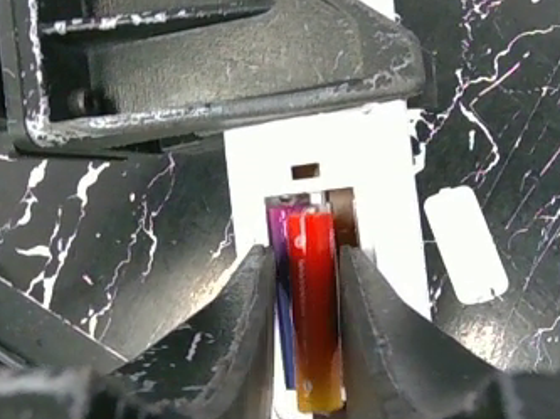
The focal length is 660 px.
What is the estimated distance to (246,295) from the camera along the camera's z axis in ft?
0.370

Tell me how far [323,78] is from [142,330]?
276mm

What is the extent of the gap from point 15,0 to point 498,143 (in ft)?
0.901

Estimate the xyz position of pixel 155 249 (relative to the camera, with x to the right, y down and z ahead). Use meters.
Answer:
(-0.071, 0.023, 0.386)

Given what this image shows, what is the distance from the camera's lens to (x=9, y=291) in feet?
1.330

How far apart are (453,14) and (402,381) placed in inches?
13.02

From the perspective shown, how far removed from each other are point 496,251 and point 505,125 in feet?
0.227

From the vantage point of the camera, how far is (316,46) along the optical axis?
138 millimetres

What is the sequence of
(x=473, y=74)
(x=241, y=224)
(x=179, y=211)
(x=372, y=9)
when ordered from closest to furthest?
(x=372, y=9) → (x=241, y=224) → (x=473, y=74) → (x=179, y=211)

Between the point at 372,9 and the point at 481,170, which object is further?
the point at 481,170

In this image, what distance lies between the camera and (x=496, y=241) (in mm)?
344

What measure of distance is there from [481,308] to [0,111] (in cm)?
26.8

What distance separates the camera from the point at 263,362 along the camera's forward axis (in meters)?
0.086

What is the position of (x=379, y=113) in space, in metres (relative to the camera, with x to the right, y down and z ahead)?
(0.022, -0.022, 0.146)

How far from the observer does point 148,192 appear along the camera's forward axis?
0.392 m

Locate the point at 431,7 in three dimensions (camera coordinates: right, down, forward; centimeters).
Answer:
(8.7, -11.6, 37.1)

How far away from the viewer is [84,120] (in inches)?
5.38

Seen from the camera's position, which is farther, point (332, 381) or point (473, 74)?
point (473, 74)

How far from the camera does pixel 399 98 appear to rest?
136 mm

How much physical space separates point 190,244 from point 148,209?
0.034m

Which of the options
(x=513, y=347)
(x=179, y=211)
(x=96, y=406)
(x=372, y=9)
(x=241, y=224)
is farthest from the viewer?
(x=179, y=211)

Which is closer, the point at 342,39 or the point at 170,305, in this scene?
the point at 342,39

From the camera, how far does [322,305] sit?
14.1 centimetres
